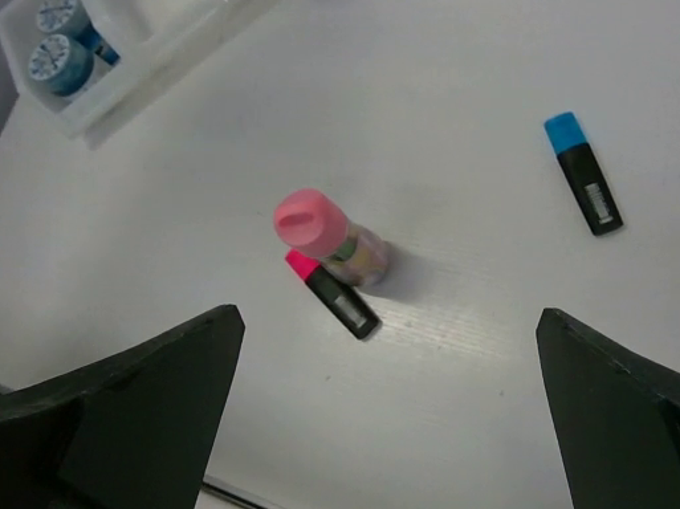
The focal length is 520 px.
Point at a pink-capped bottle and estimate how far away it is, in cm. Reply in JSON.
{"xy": [329, 237], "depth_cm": 34.9}
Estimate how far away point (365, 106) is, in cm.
50.5
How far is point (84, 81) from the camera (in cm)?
57.4
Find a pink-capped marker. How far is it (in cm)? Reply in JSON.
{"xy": [332, 294], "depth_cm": 44.4}
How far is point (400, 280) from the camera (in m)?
0.443
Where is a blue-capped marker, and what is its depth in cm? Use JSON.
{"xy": [583, 172], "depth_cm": 40.7}
